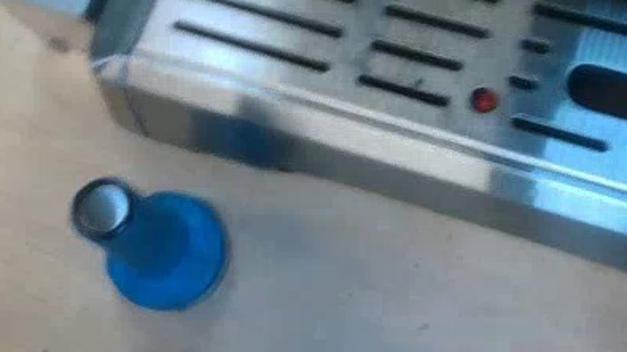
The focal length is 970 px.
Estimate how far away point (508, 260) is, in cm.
39.7
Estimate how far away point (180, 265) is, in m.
0.392
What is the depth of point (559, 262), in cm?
39.4
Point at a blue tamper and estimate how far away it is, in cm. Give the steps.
Pixel: (153, 244)
Edge pixels: (135, 302), (159, 192)
Span in the image = √((159 - 135)² + (302 - 192)²) = 113 px
Real span ≈ 4.6 cm
Distance = focal length · real span / span in the image = 970 · 4.6 / 113 = 39.5 cm
